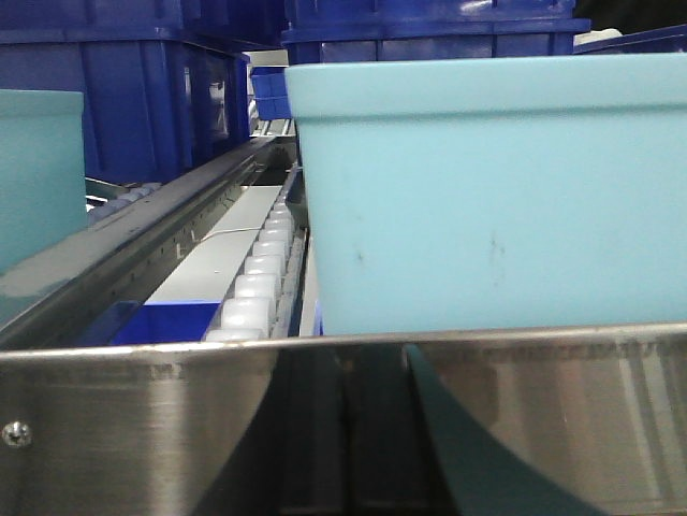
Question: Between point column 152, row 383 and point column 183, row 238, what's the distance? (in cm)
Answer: I'd say 30.9 centimeters.

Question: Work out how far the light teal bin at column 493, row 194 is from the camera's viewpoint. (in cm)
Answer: Close to 21.0 centimeters.

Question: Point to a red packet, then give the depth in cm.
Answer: I can't spot any red packet.

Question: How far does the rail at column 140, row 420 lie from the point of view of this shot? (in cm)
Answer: It's about 19.8 centimeters away.

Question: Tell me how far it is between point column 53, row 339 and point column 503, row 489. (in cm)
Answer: Approximately 25.4 centimeters.

